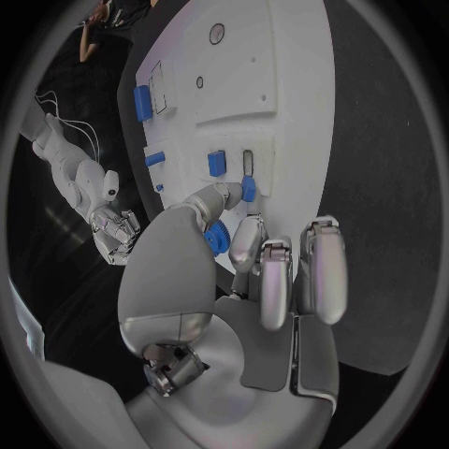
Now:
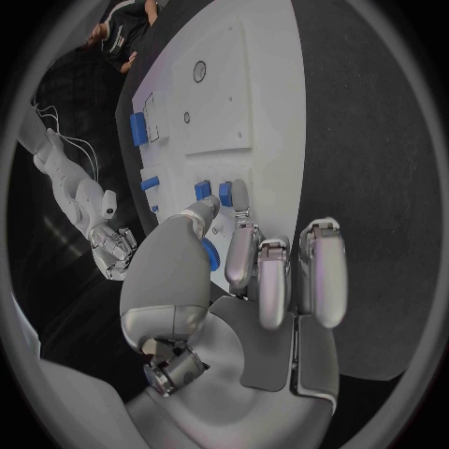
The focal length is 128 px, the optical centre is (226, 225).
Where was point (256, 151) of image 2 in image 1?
[280, 116]
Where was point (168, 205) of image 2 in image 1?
[175, 182]
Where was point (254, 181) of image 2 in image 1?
[277, 150]
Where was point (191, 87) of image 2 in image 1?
[206, 50]
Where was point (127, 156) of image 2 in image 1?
[130, 136]
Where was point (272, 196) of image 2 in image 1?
[297, 167]
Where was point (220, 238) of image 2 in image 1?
[232, 217]
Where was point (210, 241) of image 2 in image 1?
[220, 221]
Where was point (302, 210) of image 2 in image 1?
[328, 183]
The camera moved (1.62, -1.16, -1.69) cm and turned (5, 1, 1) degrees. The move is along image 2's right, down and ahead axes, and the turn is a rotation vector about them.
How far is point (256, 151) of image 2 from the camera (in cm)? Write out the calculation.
In image 1: (280, 116)
Lens distortion: too large to triangulate
Depth by eye ≈ 11.8 cm
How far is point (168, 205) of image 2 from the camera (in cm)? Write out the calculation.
In image 1: (175, 182)
Lens distortion: too large to triangulate
Depth by eye ≈ 25.5 cm
